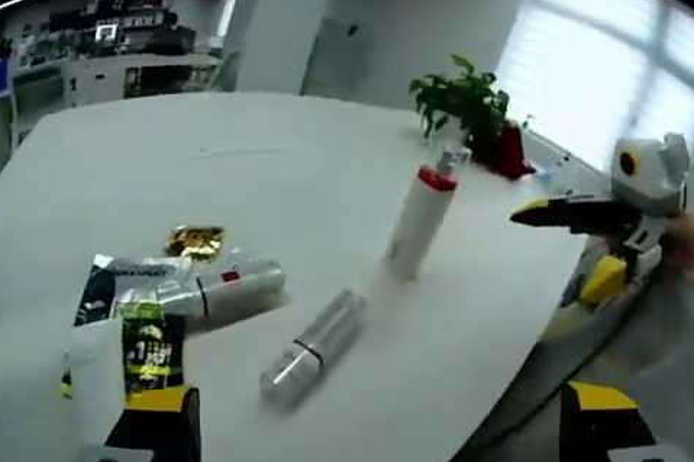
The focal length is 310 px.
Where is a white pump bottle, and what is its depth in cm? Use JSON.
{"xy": [419, 217], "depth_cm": 33.4}
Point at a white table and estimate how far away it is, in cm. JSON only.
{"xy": [129, 178], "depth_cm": 35.5}
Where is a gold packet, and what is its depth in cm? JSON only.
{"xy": [194, 241], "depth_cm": 30.7}
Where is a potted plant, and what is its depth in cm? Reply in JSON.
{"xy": [467, 103], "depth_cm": 91.3}
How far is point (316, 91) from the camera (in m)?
3.372
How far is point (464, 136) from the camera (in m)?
1.043
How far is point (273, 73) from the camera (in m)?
2.466
